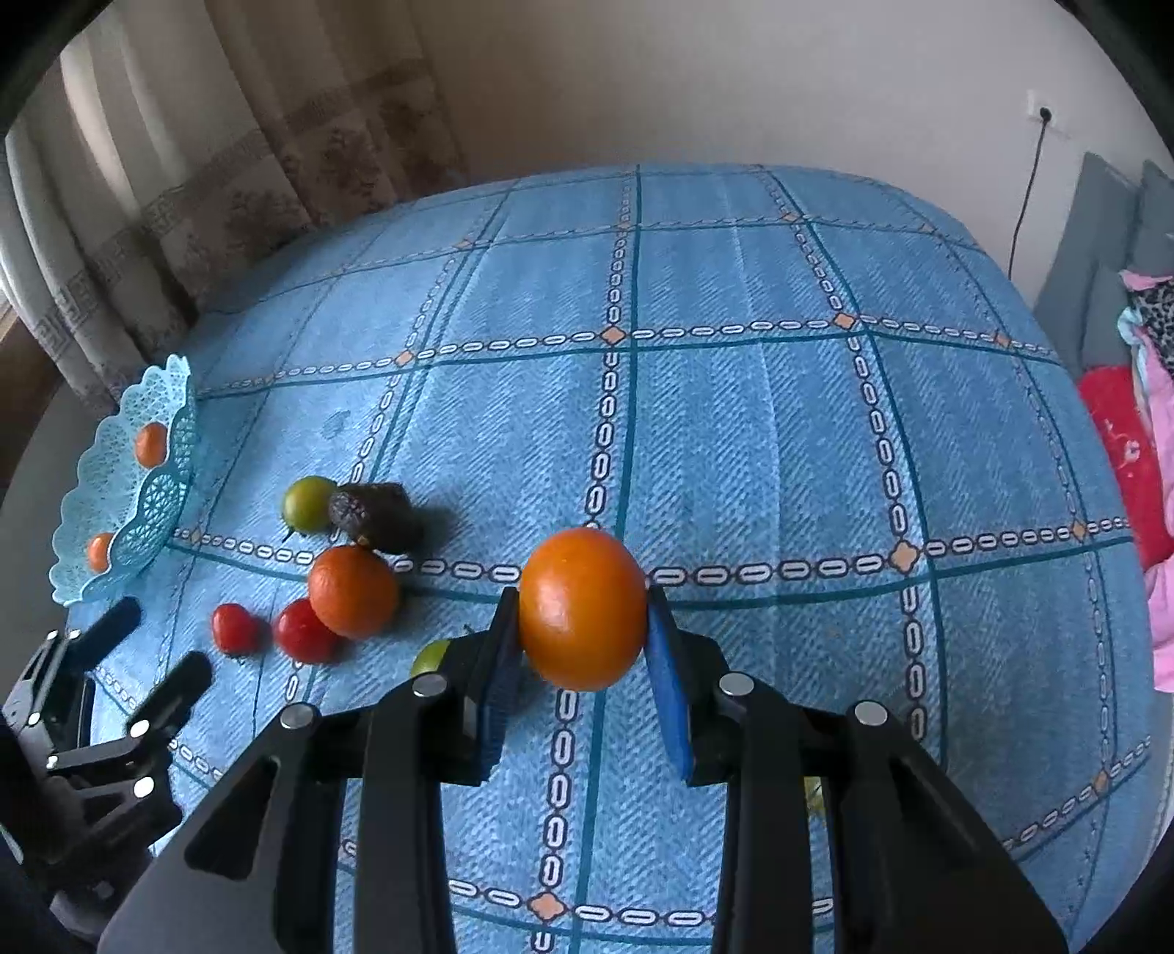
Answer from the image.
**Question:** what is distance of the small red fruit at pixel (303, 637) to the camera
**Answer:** about 152 mm

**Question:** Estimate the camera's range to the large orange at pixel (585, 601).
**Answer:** about 100 mm

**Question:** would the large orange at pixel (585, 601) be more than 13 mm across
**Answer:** yes

